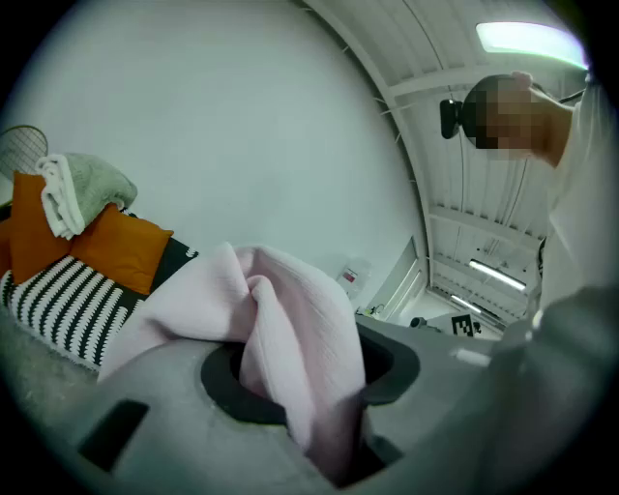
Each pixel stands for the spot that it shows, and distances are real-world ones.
The spot at pixel (431, 298) and the spot at pixel (442, 236) are 422 cm apart.
Measured point to point, the spot at pixel (296, 172) and the spot at pixel (312, 145) are 26 cm apart.
The estimated depth of the spot at pixel (431, 298) from the camera is 512 cm.
Checking the spot at pixel (370, 167) against the spot at pixel (296, 172), the farther from the camera turns out to be the spot at pixel (370, 167).
In the depth comparison of the spot at pixel (442, 236) and the spot at pixel (312, 145), the closer one is the spot at pixel (312, 145).
